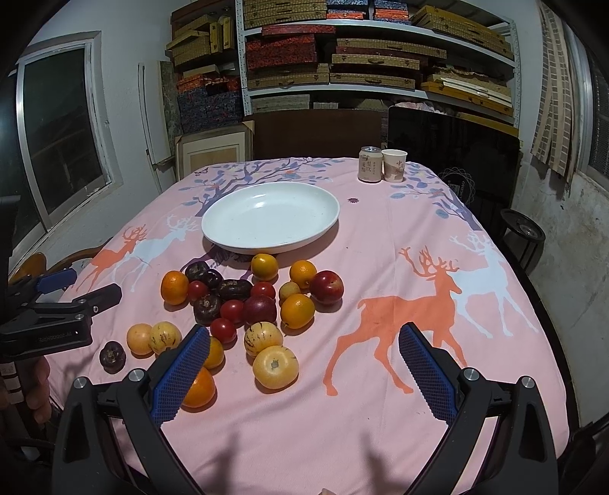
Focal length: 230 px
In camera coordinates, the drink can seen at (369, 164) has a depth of 56.5 centimetres.
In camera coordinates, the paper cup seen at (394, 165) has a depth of 56.2 centimetres.
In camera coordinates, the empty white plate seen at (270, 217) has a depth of 45.7 centimetres.
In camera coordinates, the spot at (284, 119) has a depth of 131.7 centimetres.
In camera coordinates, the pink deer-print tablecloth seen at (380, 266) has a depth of 33.0 centimetres.
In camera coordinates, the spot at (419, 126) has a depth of 110.3 centimetres.
